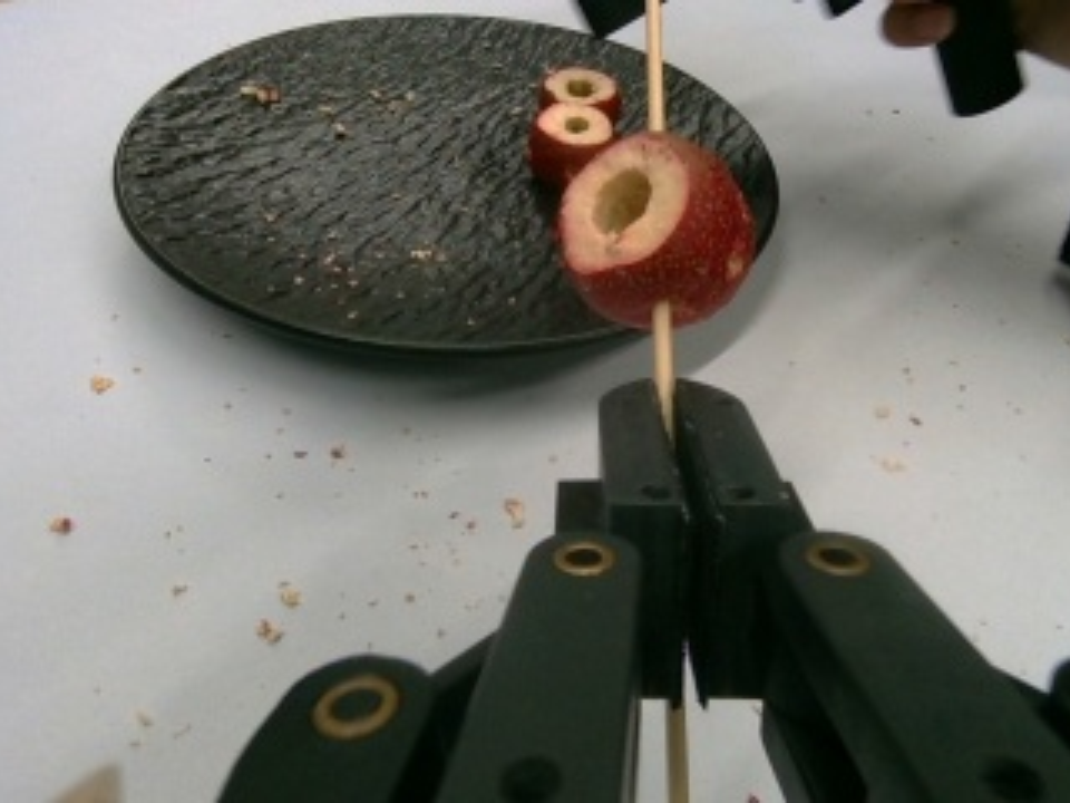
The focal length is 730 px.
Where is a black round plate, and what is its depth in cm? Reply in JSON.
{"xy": [295, 202], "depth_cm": 22.5}
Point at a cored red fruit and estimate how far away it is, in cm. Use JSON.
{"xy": [650, 229], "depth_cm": 9.3}
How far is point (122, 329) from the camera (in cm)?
19.7
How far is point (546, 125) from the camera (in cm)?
24.0
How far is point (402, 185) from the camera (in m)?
0.242
